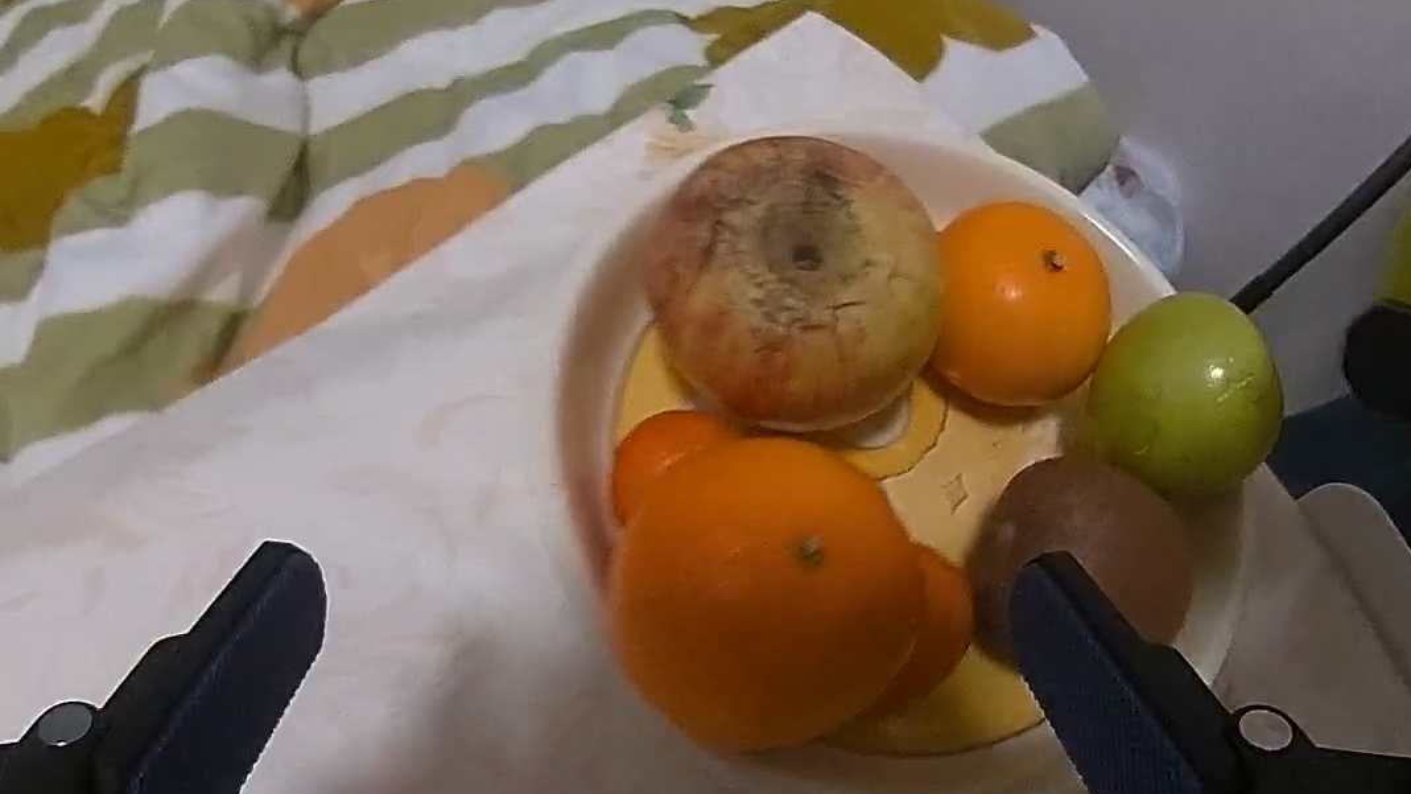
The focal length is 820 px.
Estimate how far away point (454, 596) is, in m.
0.19
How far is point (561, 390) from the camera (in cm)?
18.5
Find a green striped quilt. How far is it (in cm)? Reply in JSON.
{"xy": [174, 40], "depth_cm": 47.6}
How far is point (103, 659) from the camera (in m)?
0.16
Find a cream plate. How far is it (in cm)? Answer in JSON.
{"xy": [1224, 595], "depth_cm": 16.8}
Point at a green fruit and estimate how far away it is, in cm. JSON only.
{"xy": [1183, 395], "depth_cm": 16.8}
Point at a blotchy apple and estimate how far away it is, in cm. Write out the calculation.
Position in the image: (795, 284)
Opposite edges: (760, 139), (833, 431)
Span in the image = √((833 − 760)² + (431 − 139)²) = 301 px
Physical span ≈ 6.9 cm
Depth = focal length × physical span ÷ span in the image = 820 × 6.9 ÷ 301 = 18.8 cm
